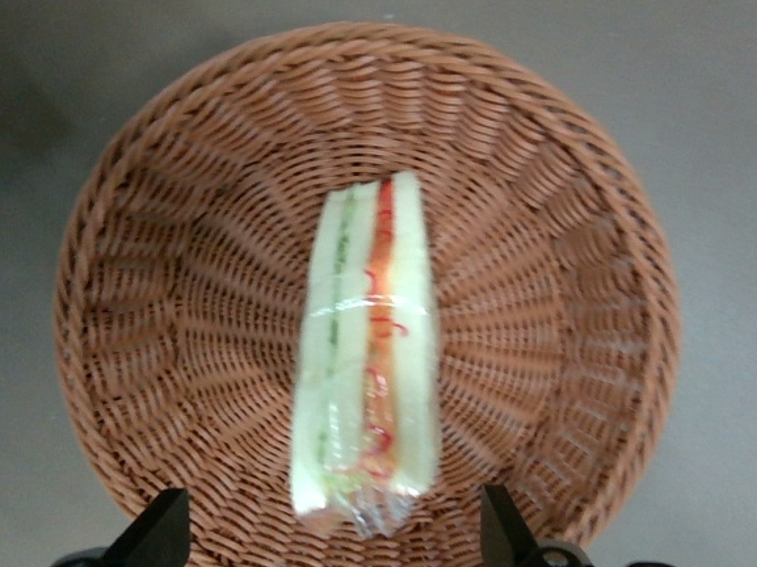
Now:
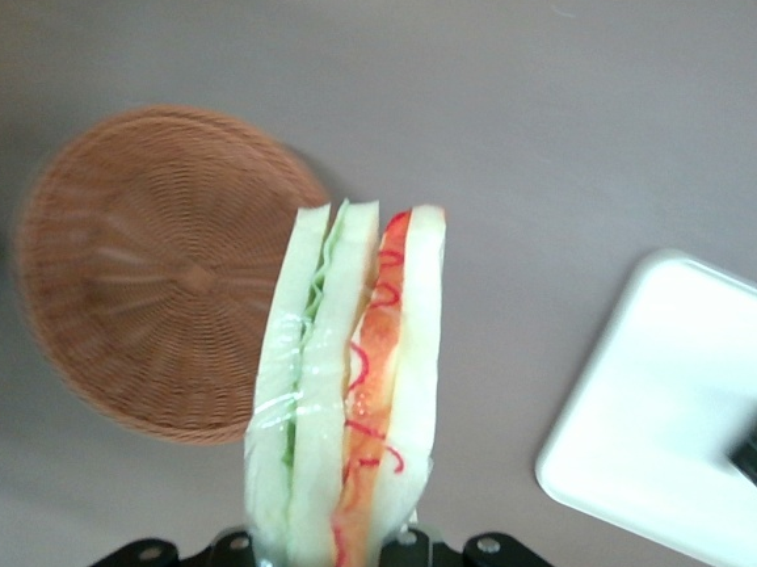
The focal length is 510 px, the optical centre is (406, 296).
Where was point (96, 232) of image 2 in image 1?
[226, 190]
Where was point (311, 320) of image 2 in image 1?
moved
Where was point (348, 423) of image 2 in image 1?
moved
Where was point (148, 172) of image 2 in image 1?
[360, 132]
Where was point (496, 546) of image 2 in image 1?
on the gripper
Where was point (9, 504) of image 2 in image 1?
out of view
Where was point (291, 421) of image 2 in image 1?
moved
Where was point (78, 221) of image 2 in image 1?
[211, 161]
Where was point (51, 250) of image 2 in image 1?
[149, 193]
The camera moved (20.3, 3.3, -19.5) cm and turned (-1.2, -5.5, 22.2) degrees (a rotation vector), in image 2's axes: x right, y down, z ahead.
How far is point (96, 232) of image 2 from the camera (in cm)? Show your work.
Same point in image 1: (226, 190)
Lens distortion: small
Corrected for the turn = (226, 190) rotated by (1.2, 5.5, -22.2) degrees = (250, 247)
Parallax in x = 250 - 96 = 154 px
Pixels from centre = 250 - 406 = -156 px
Depth = (focal length * move right - pixels from centre * move ahead) / parallax = (510 * 20.3 - (-156) * (-19.5)) / 154 = (10353 - 3042) / 154 = 7311 / 154 = 47.5 cm
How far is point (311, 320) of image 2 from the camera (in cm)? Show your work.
Same point in image 1: it moved, so can't triangulate
Depth ~ 12.9 cm
